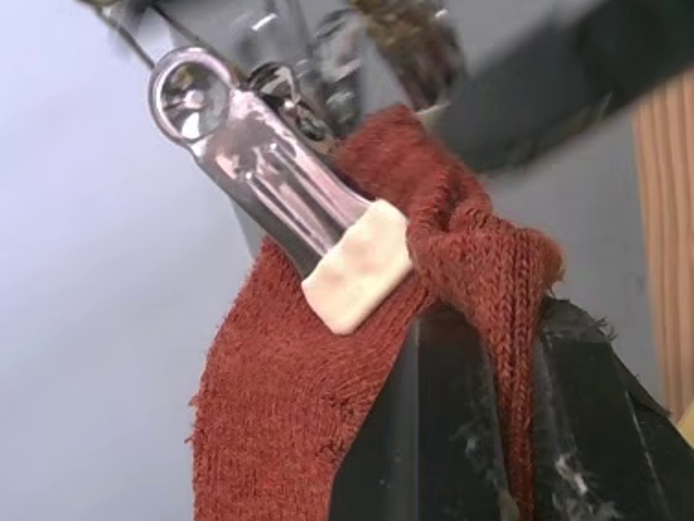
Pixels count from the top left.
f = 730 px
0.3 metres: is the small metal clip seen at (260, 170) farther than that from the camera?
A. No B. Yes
A
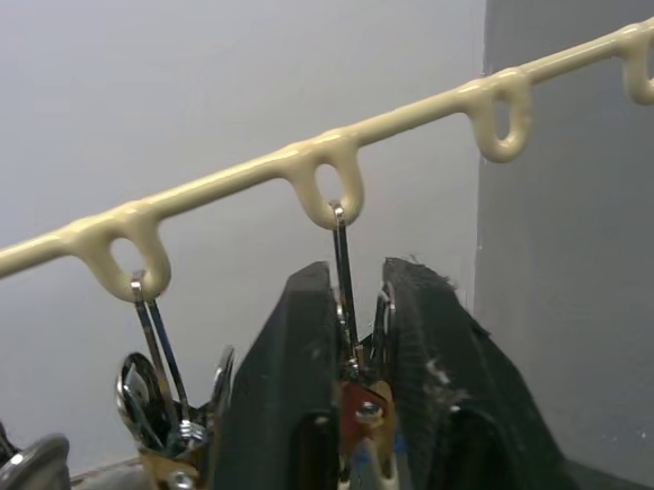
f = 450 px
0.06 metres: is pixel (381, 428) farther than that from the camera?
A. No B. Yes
B
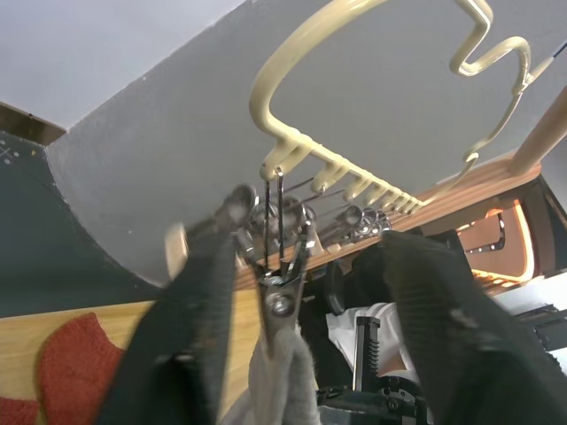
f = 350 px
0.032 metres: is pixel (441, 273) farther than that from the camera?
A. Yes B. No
A
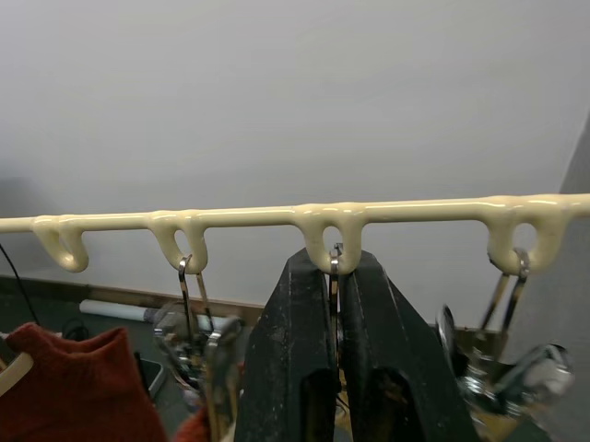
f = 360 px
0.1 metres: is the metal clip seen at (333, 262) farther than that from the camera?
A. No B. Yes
A
